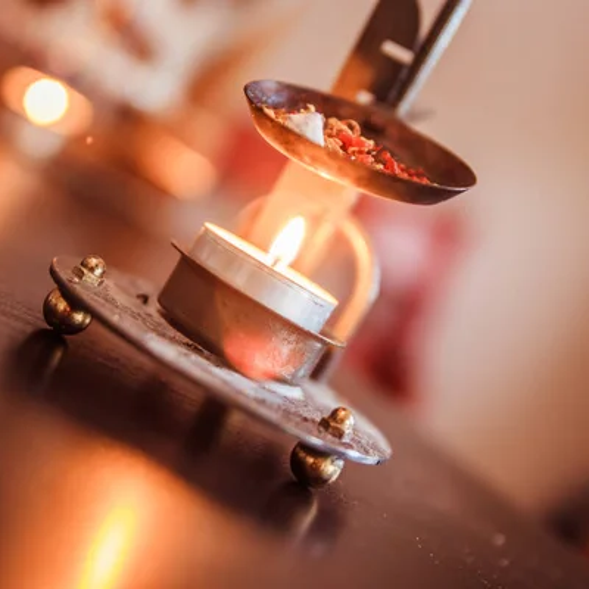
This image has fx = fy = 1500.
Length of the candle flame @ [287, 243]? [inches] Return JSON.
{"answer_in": 0.6}
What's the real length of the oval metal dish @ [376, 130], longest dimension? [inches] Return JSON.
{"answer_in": 2.5}
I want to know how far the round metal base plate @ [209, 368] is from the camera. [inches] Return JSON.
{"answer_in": 13.3}
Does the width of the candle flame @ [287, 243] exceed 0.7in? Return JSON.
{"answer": false}
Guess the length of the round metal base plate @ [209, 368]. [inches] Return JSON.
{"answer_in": 3.4}
